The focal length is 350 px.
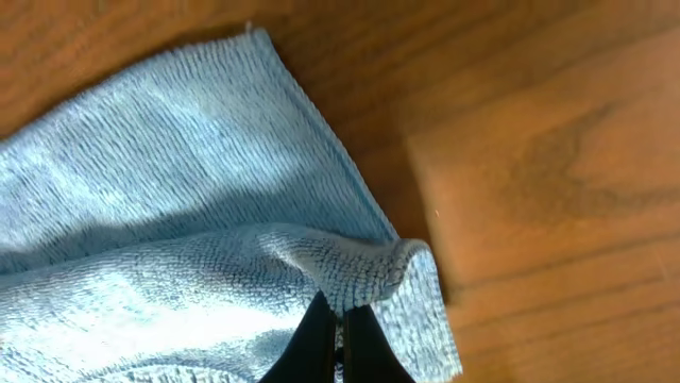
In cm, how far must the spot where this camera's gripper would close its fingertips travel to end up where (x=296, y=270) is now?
2.4

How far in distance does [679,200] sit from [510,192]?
5.7 centimetres

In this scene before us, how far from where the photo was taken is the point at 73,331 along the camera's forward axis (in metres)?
0.131

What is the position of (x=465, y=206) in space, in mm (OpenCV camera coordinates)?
(46, 6, 122)

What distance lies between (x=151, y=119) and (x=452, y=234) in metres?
0.111

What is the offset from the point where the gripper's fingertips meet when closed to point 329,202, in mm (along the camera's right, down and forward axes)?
(-2, -30, 24)

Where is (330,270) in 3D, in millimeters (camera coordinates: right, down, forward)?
(-2, 23, 98)

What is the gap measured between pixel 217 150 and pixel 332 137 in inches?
1.49

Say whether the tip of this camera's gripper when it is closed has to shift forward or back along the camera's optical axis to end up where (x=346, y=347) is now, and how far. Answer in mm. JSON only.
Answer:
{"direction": "back", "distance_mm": 30}

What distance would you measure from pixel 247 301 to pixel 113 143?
0.069m

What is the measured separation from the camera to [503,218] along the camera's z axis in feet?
0.405

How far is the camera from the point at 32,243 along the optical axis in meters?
0.131

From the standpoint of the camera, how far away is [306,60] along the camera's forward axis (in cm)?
10.5

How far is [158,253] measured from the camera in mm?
120

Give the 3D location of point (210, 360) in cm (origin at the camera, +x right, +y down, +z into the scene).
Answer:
(-5.0, 6.8, 13.7)

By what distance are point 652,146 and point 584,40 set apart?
0.142ft

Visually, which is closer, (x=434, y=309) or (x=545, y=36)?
(x=545, y=36)

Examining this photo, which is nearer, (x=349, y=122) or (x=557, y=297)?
(x=349, y=122)

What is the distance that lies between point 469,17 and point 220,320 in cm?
12.7

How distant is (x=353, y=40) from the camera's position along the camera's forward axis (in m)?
0.102

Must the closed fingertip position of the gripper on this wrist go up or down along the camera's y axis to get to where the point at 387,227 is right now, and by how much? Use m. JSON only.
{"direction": "up", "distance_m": 0.022}

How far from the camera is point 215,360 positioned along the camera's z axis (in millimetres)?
137

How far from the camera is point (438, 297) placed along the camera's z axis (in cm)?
12.3

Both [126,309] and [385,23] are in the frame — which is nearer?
[385,23]

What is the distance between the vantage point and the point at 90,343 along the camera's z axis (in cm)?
13.3
